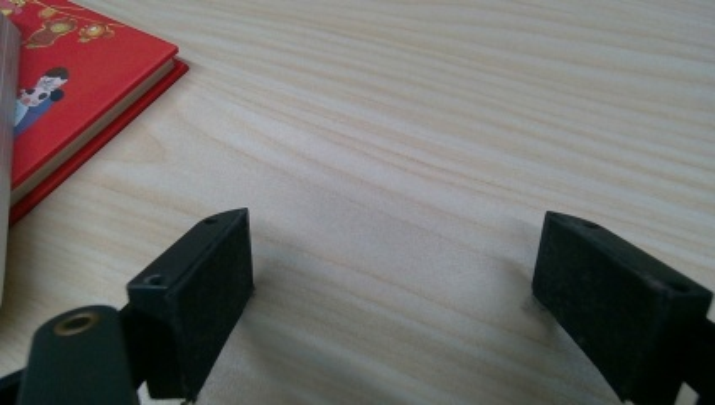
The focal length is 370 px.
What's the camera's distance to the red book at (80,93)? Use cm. Estimated at 12.2 centimeters.
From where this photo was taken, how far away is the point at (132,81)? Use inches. It's roughly 4.9 inches from the lens.
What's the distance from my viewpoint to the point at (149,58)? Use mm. Depth: 131 millimeters.
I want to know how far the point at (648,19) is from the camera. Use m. The point at (648,19) sits about 0.159 meters away.
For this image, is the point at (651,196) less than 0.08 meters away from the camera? No.
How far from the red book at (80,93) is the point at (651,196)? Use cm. It's about 19.0 centimeters.
